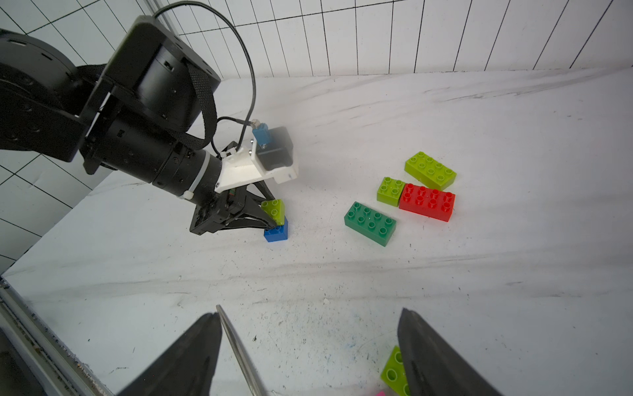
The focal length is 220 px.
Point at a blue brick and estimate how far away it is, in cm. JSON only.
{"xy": [278, 234], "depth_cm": 32.9}
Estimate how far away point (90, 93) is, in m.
0.194
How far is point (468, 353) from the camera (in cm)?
21.8
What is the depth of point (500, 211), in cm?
29.2
